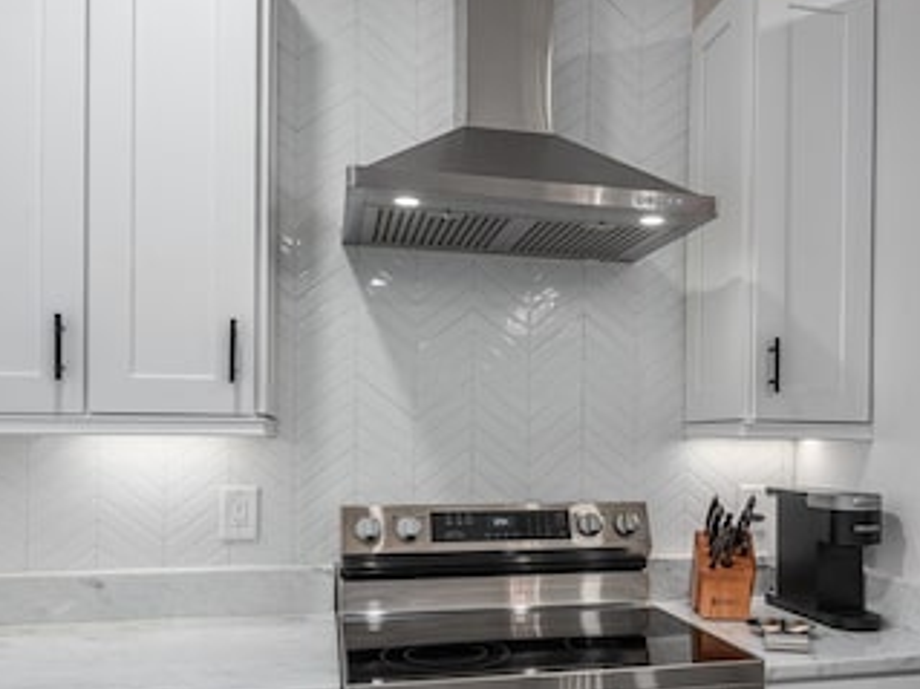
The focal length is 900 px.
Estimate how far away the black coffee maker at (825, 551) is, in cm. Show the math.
Edges: (829, 490), (829, 627)
Real size: about 33.4 cm
Apparent size = 627 - 490 = 137 px
Distance from the camera = focal length * real size / apparent size = 900 * 33.4 / 137 = 219.4 cm
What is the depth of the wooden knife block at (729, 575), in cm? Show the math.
Edges: (704, 532), (704, 619)
Real size: about 21.8 cm
Apparent size = 619 - 532 = 87 px
Distance from the camera = focal length * real size / apparent size = 900 * 21.8 / 87 = 225.5 cm
